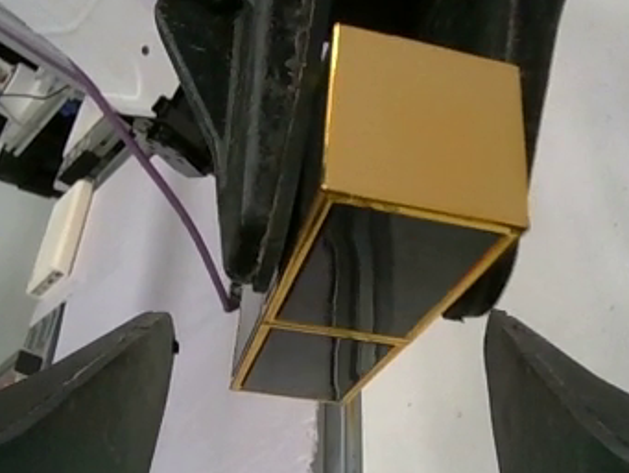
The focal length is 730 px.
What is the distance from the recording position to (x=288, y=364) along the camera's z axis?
0.396ft

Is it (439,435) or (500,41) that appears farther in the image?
(439,435)

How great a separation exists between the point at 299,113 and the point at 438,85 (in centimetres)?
1.8

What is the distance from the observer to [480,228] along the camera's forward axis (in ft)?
0.256

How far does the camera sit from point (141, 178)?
97.2 centimetres

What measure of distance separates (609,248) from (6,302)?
8.168 feet

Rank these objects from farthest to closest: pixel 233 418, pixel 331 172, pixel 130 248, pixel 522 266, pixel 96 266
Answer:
pixel 96 266
pixel 130 248
pixel 233 418
pixel 522 266
pixel 331 172

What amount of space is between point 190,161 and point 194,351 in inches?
6.40

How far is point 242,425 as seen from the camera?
50.7cm

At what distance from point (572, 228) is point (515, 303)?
0.160ft

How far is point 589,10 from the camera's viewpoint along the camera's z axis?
43.5cm

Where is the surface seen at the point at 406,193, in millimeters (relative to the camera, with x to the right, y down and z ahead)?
(10, -5, 77)

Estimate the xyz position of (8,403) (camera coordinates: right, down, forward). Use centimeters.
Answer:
(-4.0, 2.2, 9.7)

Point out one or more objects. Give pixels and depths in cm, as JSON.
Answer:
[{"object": "tube", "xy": [386, 242], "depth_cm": 8.3}]

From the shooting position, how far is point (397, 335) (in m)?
0.105

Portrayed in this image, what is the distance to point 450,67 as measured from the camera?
8.5 centimetres

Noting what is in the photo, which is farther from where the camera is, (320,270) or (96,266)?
(96,266)

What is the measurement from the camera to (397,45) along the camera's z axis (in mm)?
85
